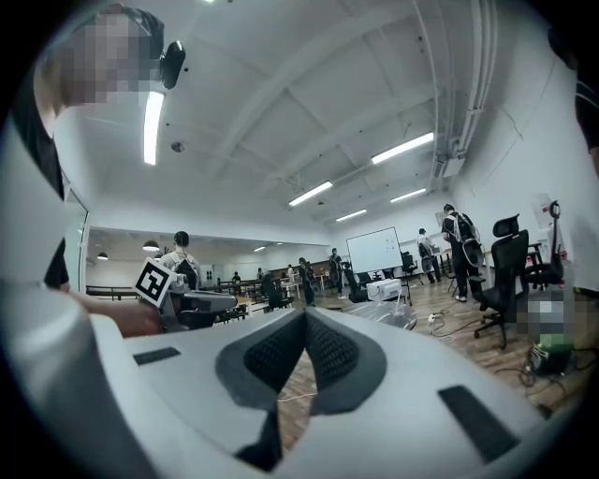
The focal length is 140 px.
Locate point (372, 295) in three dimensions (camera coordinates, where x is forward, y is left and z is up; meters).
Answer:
(1.875, -1.007, -0.842)

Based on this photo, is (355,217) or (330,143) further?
(355,217)

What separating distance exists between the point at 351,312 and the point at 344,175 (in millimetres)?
3699

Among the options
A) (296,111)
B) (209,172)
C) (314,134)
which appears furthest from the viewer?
(209,172)

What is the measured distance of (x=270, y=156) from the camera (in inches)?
121.84

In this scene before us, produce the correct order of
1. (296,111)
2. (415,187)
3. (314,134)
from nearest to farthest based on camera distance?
(296,111) < (314,134) < (415,187)

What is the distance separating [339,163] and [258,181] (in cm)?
229.5

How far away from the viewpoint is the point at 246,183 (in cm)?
381.3

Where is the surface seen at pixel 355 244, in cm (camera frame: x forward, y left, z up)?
(341.4, -127.1, -16.6)

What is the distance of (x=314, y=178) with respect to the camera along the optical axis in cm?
397.9

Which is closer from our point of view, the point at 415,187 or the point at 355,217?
the point at 415,187

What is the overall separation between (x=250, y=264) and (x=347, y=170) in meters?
4.707

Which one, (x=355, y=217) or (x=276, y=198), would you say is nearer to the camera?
(x=276, y=198)

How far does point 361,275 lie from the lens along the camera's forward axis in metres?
4.265

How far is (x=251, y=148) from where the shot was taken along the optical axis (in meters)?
2.729

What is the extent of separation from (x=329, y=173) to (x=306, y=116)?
5.955 feet

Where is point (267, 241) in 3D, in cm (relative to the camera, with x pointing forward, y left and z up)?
(421.1, 113.3, -11.7)

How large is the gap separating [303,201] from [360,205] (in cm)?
234.4

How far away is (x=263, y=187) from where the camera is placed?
3.934m

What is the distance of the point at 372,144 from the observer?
2.814 m

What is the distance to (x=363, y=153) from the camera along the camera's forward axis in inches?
122.63

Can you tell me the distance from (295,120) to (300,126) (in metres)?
0.194

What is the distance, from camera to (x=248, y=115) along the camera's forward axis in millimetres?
1909
